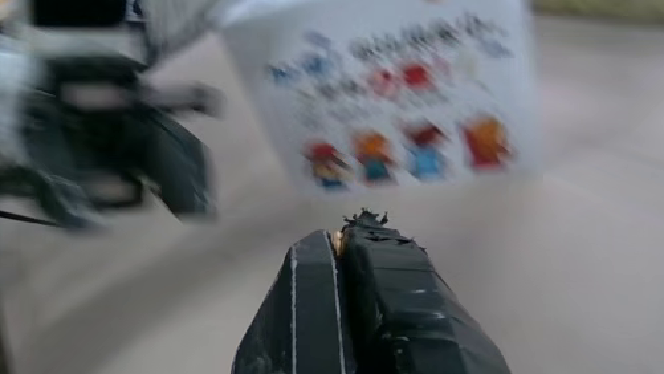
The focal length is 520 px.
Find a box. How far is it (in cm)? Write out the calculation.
Pixel: (378, 35)
Endpoints: (237, 67), (531, 22)
Span in pixels = √((531 − 237)² + (67 − 22)²) = 297 px
Actual span ≈ 15.8 cm
Depth = focal length × actual span ÷ span in pixels = 520 × 15.8 ÷ 297 = 27.7 cm
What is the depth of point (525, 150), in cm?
29.9
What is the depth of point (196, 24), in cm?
23.1
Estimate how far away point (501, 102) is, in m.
0.28
